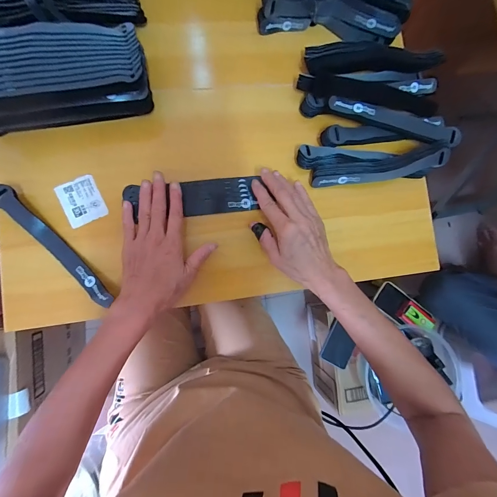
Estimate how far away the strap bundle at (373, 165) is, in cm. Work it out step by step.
Edges: (296, 163), (448, 160)
Actual size ≈ 21.3 cm
Size in the image = √((448 - 296)² + (163 - 160)²) = 152 px
Focal length ≈ 280 px
Depth = focal length × actual size / size in the image = 280 × 21.3 / 152 = 39.2 cm
